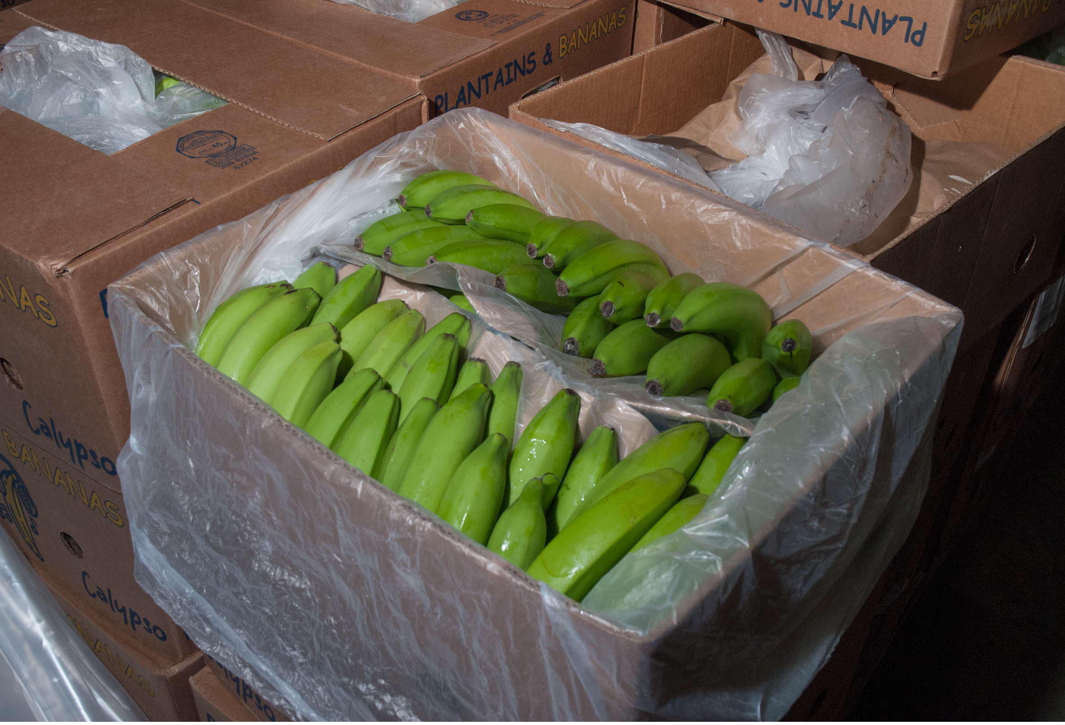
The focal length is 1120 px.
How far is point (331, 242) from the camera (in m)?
1.127
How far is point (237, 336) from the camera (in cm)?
101.6
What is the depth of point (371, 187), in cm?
116.1
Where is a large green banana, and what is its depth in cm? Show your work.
Location: (605, 533)
Opposite edges: (544, 582), (677, 473)
Span in pixels = √((677 - 544)² + (582 - 473)²) = 172 px
Actual span ≈ 12.2 cm
Depth = focal length · actual span / span in pixels = 1120 · 12.2 / 172 = 79.4 cm
